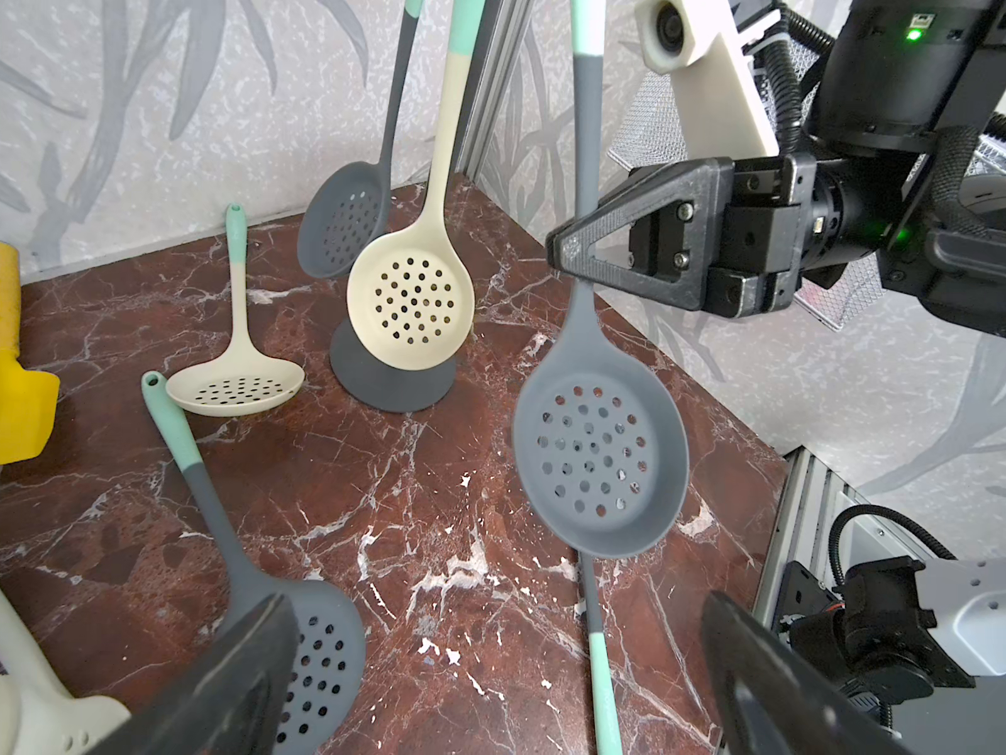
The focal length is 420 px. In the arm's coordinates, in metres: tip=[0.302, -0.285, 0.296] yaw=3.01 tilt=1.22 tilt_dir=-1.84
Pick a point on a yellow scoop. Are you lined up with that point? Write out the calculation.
Yellow scoop: pixel (15, 404)
Where the gripper would land if it went straight down: (362, 724)
Error right in the picture ≈ -0.292 m
Error up in the picture ≈ 0.171 m
Picture right, in the arm's axes = (cos(yaw), sin(yaw)) = (cos(3.01), sin(3.01)) = (-0.991, 0.131)
Picture up, in the arm's axes = (-sin(yaw), cos(yaw)) = (-0.131, -0.991)
Move = error right × picture right + error up × picture up = -0.292 × (-0.991, 0.131) + 0.171 × (-0.131, -0.991) = (0.267, -0.208) m
New position = tip + move = (0.302, -0.285) + (0.267, -0.208) = (0.569, -0.493) m
Distance to move = √(0.267² + (-0.208)²) = 0.338 m
Lined up (within 0.02 m)? 0.338 ≥ 0.02, so no
